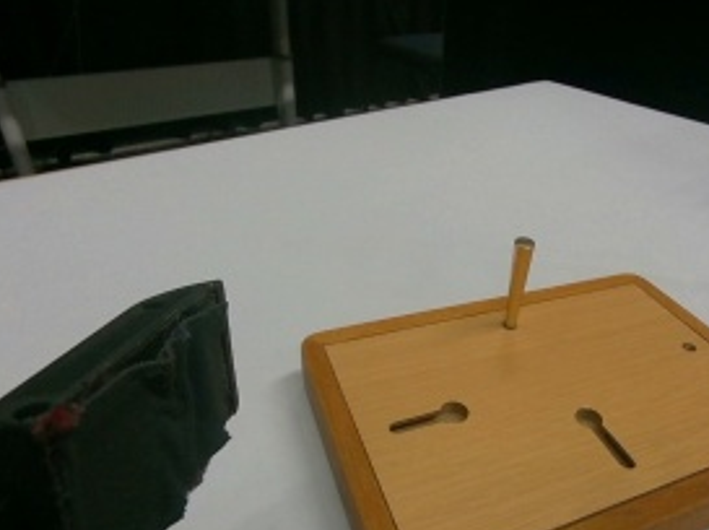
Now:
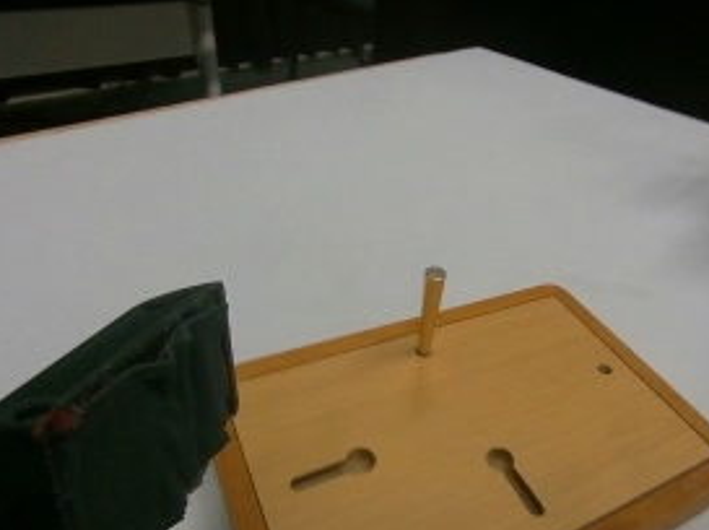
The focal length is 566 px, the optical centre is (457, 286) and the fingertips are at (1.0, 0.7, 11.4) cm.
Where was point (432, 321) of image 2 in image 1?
[517, 300]
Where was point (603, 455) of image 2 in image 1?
[692, 421]
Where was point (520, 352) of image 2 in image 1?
[604, 328]
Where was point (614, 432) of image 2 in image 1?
[702, 401]
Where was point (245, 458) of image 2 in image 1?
[346, 404]
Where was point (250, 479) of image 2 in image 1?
[352, 421]
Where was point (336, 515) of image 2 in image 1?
[433, 456]
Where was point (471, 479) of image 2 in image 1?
[561, 433]
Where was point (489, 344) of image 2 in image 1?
[573, 321]
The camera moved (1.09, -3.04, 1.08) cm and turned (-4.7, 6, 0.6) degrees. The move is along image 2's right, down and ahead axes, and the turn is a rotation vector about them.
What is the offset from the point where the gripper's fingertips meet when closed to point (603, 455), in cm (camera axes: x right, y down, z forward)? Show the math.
In image 1: (692, 421)
Lens distortion: small
Without the rotation = (692, 421) rotated by (4.7, -6, -0.6) degrees = (623, 367)
Disparity in y = 367 - 455 = -88 px
Pixels from centre = 367 - 286 = 81 px
Depth = (focal length · move down - pixels from centre · move ahead) / disparity = (566 · (-3.04) - 81 · 1.08) / (-88) = (-1720.64 - 87.48) / (-88) = -1808.12 / (-88) = 20.5 cm
Right of the camera = (x - centre x) · depth / focal length = (603 - 457) · 20.5 / 566 = 5.3 cm
Down from the camera = (y - centre y) · depth / focal length = (455 - 286) · 20.5 / 566 = 6.1 cm
From the fingertips = (right, down, depth) - fingertips = (5.3, 6.1, 20.5) - (1.0, 0.7, 11.4) = (4.3, 5.4, 9.1) cm
Between the fingers? no
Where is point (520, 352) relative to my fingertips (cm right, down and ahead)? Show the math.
In image 1: (604, 328)
Lens distortion: small
Without the rotation = (604, 328) rotated by (4.7, -6, -0.6) degrees = (542, 280)
Disparity in y = 280 - 352 = -72 px
Pixels from centre = 280 - 286 = -6 px
Depth = (focal length · move down - pixels from centre · move ahead) / disparity = (566 · (-3.04) - (-6) · 1.08) / (-72) = (-1720.64 - (-6.48)) / (-72) = -1714.16 / (-72) = 23.8 cm
Right of the camera = (x - centre x) · depth / focal length = (520 - 457) · 23.8 / 566 = 2.6 cm
Down from the camera = (y - centre y) · depth / focal length = (352 - 286) · 23.8 / 566 = 2.8 cm
From the fingertips = (right, down, depth) - fingertips = (2.6, 2.8, 23.8) - (1.0, 0.7, 11.4) = (1.6, 2.1, 12.4) cm
Between the fingers? no
